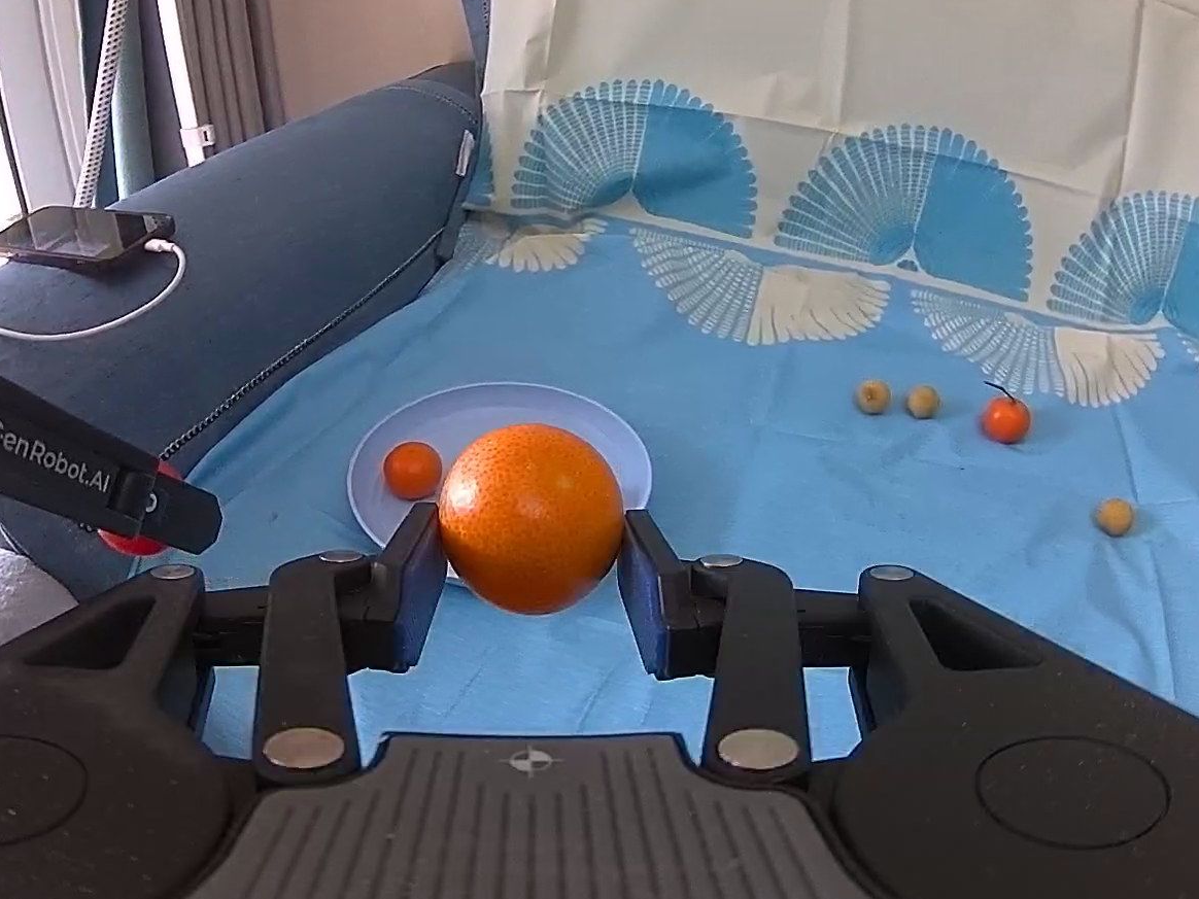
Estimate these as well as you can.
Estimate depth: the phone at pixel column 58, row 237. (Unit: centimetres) 48.2 cm
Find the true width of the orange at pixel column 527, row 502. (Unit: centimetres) 3.2 cm
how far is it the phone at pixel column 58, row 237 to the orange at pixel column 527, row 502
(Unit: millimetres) 509 mm
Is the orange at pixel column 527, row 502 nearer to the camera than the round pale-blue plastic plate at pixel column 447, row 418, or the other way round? the orange
